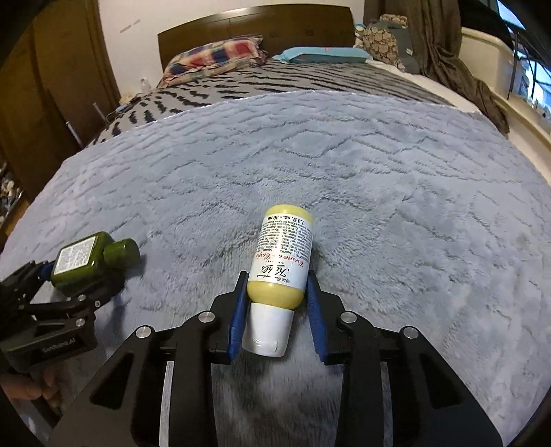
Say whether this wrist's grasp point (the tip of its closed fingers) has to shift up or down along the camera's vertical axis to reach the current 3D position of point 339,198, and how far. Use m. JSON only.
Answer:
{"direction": "up", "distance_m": 0.060}

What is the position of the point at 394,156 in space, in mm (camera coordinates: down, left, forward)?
(-79, -136, 204)

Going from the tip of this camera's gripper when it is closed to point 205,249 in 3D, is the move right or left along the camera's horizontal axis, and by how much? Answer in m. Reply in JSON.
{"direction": "left", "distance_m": 0.052}

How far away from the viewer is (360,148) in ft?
0.714

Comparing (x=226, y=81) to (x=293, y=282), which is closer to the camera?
(x=293, y=282)

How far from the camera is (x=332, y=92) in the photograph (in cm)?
38.5

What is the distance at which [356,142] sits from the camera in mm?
229

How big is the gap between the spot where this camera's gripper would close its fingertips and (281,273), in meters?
0.036

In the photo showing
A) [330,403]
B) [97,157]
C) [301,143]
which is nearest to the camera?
[330,403]

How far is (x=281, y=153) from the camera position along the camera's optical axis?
224mm

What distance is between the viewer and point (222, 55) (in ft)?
2.929

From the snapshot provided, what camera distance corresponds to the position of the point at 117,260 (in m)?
0.125

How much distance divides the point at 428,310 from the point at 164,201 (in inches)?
9.59

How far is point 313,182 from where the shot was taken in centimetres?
18.6

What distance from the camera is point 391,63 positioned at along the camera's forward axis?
859mm

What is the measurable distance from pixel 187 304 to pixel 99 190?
0.906 ft

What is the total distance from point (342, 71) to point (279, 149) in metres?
0.819

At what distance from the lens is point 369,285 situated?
0.116m

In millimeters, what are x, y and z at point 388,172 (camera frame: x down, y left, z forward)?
(-54, -115, 186)

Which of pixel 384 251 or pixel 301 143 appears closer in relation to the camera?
pixel 384 251

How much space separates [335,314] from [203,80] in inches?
48.80

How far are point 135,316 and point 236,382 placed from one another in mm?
88

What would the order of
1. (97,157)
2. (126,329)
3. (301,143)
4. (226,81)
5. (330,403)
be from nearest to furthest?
(330,403) → (126,329) → (301,143) → (97,157) → (226,81)

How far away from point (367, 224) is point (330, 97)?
0.336 meters

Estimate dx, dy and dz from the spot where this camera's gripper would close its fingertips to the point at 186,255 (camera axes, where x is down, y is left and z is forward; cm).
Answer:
(-1.5, 6.7, 2.0)

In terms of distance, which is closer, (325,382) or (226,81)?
(325,382)

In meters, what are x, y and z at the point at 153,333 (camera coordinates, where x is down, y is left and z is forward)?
(0.038, 0.044, 0.060)
